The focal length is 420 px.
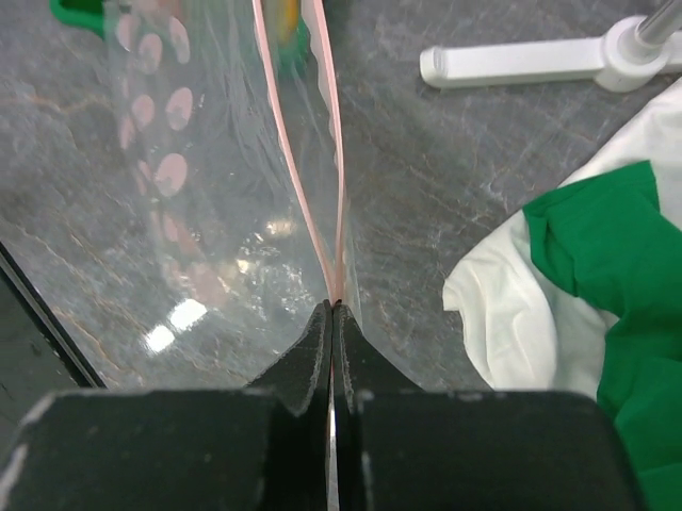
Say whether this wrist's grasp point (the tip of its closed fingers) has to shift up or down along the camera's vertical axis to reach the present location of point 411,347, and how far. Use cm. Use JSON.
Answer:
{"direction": "down", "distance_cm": 6.2}

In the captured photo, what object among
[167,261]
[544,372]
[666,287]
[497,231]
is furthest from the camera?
[167,261]

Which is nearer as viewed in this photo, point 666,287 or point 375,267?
point 666,287

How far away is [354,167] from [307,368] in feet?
1.09

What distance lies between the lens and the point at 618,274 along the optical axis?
1.030 ft

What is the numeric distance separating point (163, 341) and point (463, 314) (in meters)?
0.28

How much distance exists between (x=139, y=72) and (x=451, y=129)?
32.4 centimetres

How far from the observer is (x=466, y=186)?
38.9cm

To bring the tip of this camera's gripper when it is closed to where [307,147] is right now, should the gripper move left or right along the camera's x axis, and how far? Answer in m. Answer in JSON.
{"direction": "left", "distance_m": 0.029}

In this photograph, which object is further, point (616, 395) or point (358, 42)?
point (358, 42)

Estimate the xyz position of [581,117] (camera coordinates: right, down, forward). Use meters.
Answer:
(0.226, -0.129, 0.385)

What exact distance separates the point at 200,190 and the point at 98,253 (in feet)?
0.40

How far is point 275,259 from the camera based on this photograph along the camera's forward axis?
39.8 cm

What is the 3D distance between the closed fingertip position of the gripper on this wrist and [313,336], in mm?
40

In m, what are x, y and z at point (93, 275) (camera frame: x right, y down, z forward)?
(-0.247, 0.019, 0.416)

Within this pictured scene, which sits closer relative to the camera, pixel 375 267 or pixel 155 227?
pixel 375 267

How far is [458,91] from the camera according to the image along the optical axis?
39.8cm

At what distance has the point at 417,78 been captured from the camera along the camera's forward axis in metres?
0.40

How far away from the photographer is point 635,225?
12.53 inches

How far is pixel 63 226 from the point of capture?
425 mm

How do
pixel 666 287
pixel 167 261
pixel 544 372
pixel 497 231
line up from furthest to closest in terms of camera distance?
1. pixel 167 261
2. pixel 497 231
3. pixel 544 372
4. pixel 666 287

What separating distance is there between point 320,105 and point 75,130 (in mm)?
262

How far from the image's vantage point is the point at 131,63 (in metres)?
0.43

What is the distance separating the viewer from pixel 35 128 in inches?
17.29

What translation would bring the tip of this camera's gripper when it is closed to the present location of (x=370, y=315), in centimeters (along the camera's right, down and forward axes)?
(3.1, 3.4, 23.6)

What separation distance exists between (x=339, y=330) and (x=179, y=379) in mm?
334

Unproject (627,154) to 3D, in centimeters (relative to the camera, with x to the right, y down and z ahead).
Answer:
(24.9, -8.8, 35.7)
